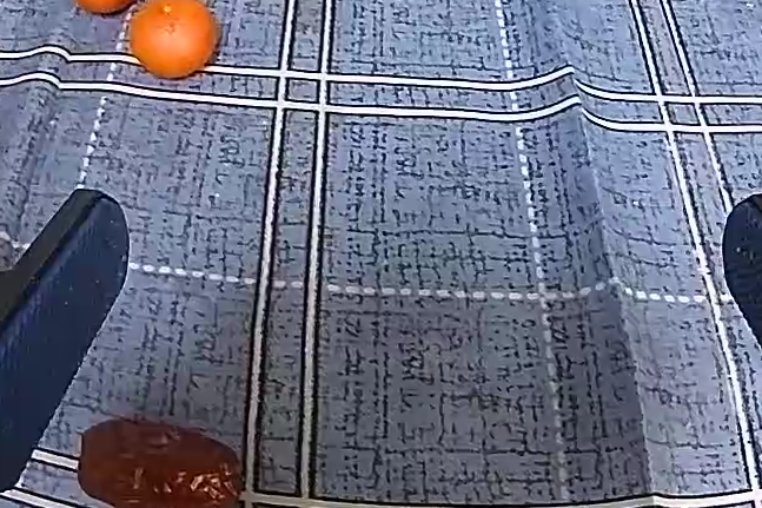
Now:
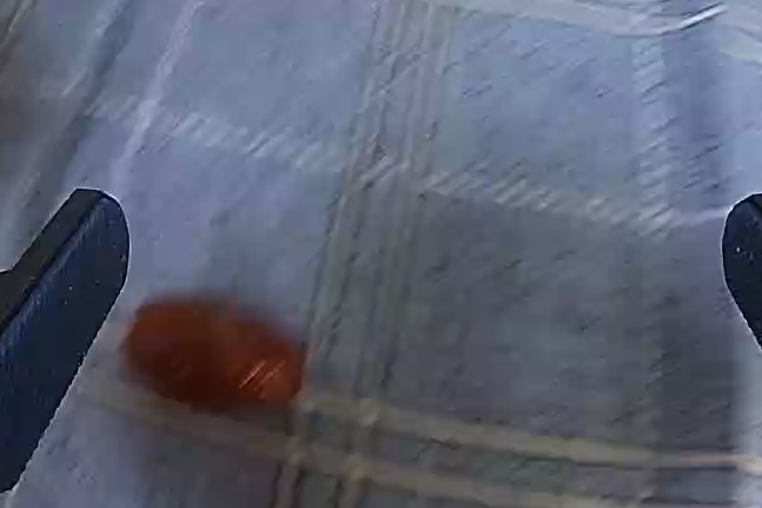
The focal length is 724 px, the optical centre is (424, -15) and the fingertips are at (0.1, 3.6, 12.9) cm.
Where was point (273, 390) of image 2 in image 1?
[217, 495]
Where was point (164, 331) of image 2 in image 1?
[111, 452]
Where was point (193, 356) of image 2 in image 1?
[141, 471]
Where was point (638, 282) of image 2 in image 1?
[536, 356]
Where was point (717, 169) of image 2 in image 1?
[602, 240]
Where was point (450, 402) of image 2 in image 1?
[378, 485]
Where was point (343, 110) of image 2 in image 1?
[246, 228]
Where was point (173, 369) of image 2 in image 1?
[126, 484]
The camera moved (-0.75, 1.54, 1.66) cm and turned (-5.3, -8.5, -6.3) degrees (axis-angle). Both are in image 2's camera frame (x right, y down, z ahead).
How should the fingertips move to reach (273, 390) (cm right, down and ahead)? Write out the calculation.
In image 1: (217, 495)
Lens distortion: too large to triangulate
Depth ≈ 15.2 cm
Right of the camera ≈ -3.6 cm
Down from the camera ≈ 9.8 cm
Offset = (right, down, depth) - fingertips = (-3.6, 9.8, 15.2) - (0.1, 3.6, 12.9) = (-3.7, 6.2, 2.3) cm
Is that point where the fingertips would close? no
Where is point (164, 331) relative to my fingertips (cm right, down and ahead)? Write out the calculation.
In image 1: (111, 452)
Lens distortion: too large to triangulate
Depth ≈ 15.4 cm
Right of the camera ≈ -6.4 cm
Down from the camera ≈ 8.5 cm
Offset = (right, down, depth) - fingertips = (-6.4, 8.5, 15.4) - (0.1, 3.6, 12.9) = (-6.5, 4.9, 2.5) cm
Is that point where the fingertips would close? no
